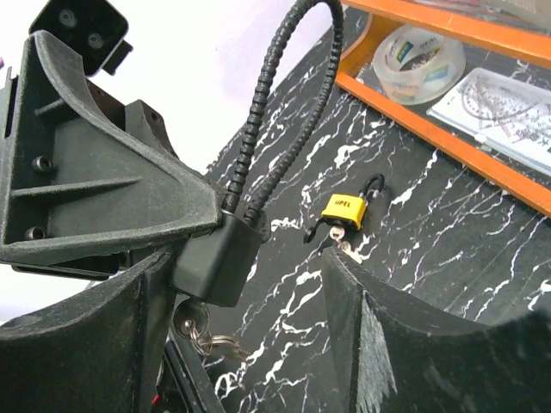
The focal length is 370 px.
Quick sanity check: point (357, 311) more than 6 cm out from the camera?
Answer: yep
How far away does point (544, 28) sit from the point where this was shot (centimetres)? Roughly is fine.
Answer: Depth: 29 cm.
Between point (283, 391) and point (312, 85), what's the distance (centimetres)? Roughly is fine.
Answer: That's roughly 50 cm.
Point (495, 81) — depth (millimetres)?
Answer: Roughly 447 mm from the viewpoint.
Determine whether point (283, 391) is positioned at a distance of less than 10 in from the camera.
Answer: nope
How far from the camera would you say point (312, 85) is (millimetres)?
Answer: Close to 677 mm.
